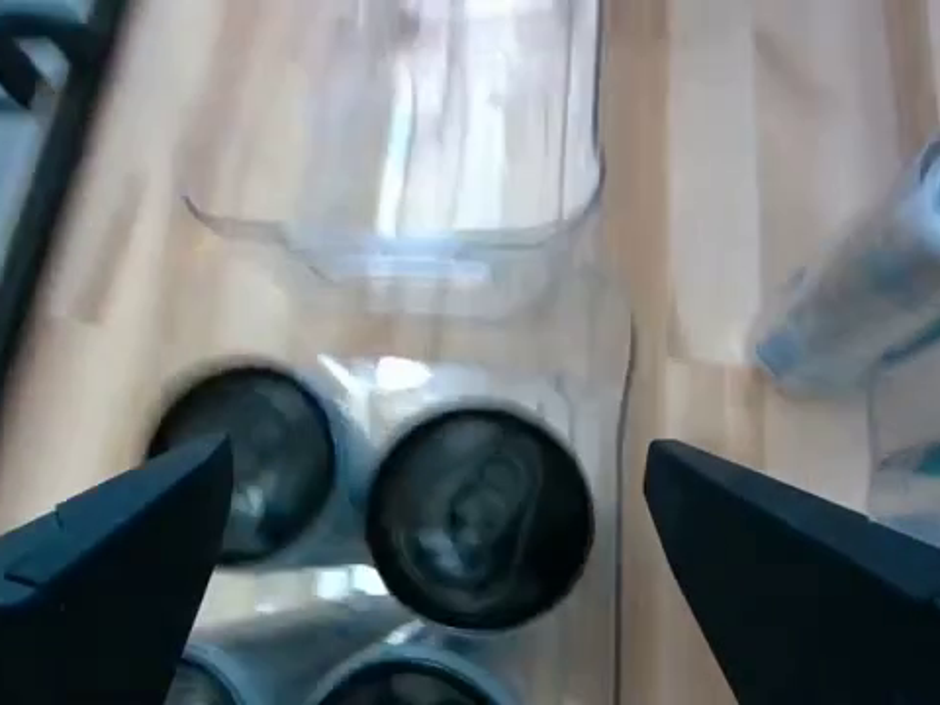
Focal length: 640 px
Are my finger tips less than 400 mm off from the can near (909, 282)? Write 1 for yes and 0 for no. 1
